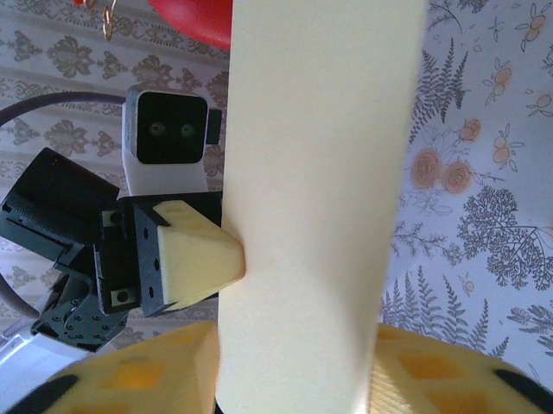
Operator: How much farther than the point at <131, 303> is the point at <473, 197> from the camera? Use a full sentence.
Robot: Measured from the camera, the point at <473, 197> sits behind the point at <131, 303> by 0.075 m.
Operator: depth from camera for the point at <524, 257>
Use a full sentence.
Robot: The distance from the camera to the point at <524, 257> is 0.223 m.
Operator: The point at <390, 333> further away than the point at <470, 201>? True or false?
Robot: False
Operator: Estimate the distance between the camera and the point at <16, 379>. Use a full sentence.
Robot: The point at <16, 379> sits 0.301 m from the camera.
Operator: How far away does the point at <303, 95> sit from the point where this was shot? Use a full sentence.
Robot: Relative to the camera, the point at <303, 95> sits at a depth of 0.100 m.
